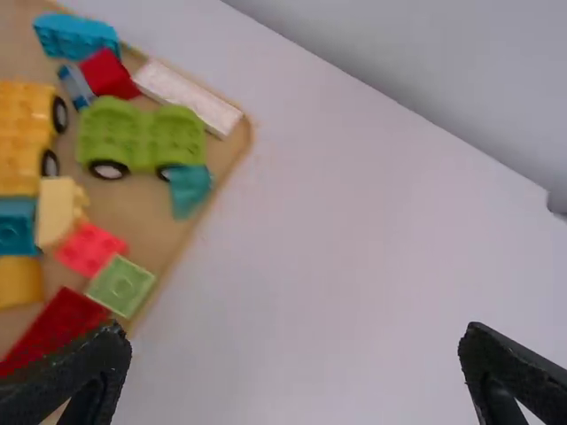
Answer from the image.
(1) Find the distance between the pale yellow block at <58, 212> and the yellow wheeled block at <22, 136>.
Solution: 6.8 centimeters.
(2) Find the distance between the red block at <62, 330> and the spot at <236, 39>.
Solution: 32.1 centimeters.
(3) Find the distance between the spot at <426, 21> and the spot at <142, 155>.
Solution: 30.2 centimeters.
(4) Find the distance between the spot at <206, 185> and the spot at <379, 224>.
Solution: 16.6 centimeters.
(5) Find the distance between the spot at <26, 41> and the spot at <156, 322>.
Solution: 27.5 centimeters.
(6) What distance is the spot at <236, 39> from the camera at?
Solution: 37.6 centimeters.
